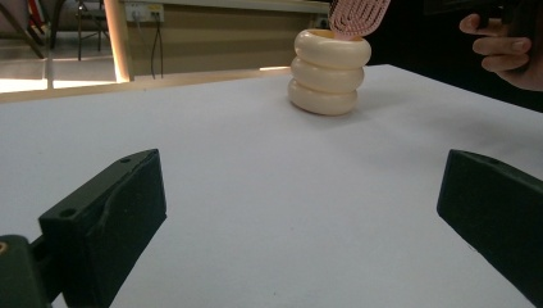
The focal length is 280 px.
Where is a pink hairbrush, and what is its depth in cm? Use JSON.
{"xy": [347, 18], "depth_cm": 36.0}
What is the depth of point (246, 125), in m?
0.344
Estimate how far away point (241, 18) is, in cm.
156.0
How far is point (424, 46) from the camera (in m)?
0.854
